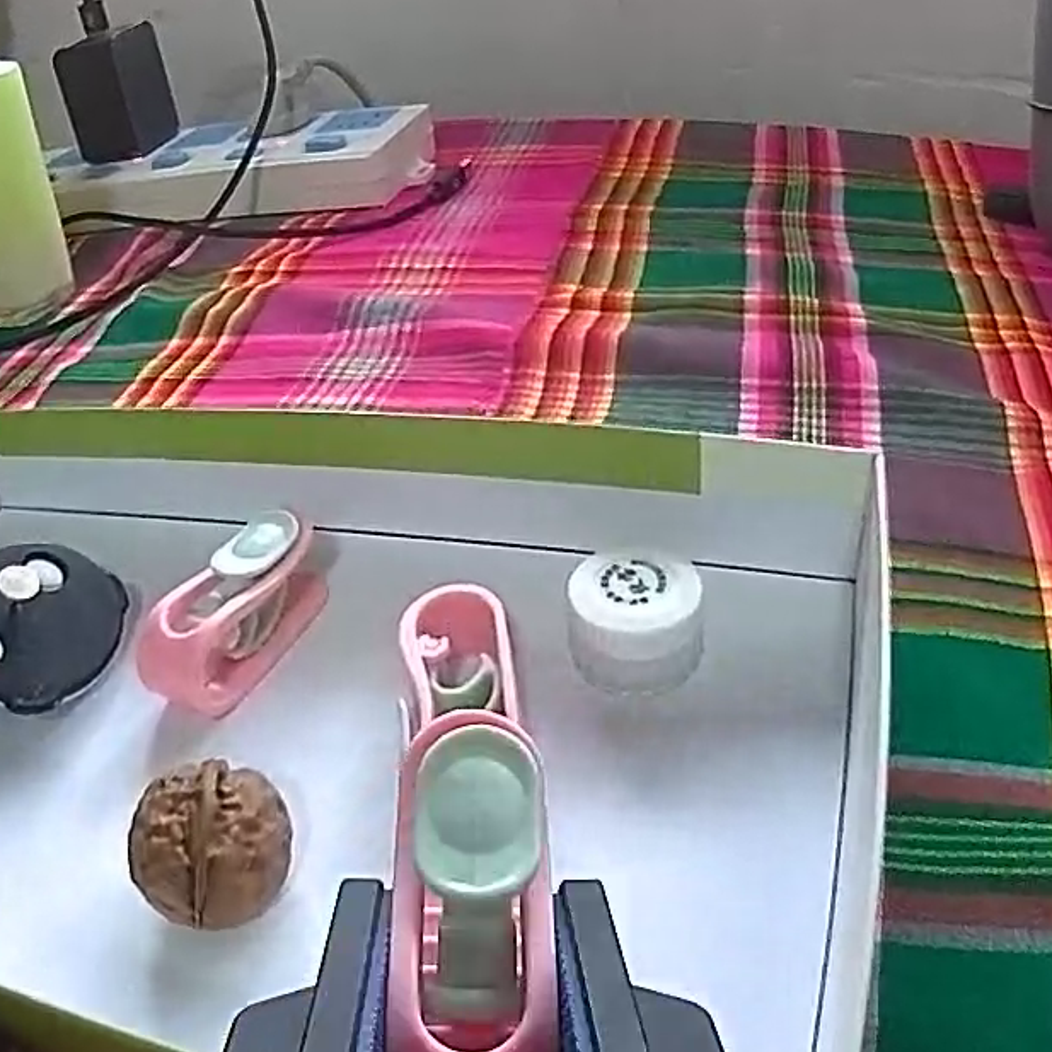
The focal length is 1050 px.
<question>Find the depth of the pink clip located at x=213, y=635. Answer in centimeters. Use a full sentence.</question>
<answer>Relative to the camera, the pink clip located at x=213, y=635 sits at a depth of 21 centimeters.</answer>
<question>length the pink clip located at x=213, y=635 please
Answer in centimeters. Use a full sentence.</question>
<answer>The estimated length of the pink clip located at x=213, y=635 is 5 centimeters.</answer>
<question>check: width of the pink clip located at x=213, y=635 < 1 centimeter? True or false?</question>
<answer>False.</answer>
